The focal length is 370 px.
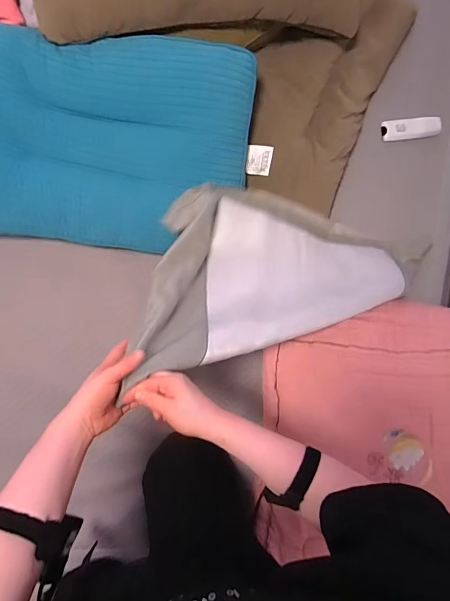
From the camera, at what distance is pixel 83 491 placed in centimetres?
82.5

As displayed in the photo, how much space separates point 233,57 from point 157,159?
0.241 m

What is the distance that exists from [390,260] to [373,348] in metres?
0.239

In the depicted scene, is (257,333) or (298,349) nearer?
(257,333)

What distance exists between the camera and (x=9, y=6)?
756 millimetres

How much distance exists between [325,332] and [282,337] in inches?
6.11

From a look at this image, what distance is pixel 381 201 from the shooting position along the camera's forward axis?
0.980 m

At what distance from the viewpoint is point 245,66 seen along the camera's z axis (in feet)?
2.393

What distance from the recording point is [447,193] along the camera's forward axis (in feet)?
3.186

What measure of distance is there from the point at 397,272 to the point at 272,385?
1.267ft

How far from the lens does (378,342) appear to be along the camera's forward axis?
2.472ft

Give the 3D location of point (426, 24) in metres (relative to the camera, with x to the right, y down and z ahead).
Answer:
(0.557, -0.762, 1.037)

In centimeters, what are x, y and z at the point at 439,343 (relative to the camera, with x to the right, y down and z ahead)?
(41.6, 8.2, 72.6)

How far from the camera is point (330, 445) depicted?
0.726 metres

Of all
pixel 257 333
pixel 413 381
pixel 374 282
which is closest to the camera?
pixel 257 333

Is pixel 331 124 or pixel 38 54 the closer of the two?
pixel 38 54

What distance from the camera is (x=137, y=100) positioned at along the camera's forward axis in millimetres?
727

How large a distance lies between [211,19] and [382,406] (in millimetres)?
814

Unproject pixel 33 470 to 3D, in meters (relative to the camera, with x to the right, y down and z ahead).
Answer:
(-0.218, 0.194, 0.427)

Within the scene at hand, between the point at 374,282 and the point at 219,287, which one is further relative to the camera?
the point at 374,282

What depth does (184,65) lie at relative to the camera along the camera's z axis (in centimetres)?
71.8

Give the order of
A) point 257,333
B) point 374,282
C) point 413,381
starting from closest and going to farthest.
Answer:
point 257,333 → point 413,381 → point 374,282

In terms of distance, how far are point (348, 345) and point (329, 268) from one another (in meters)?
0.177
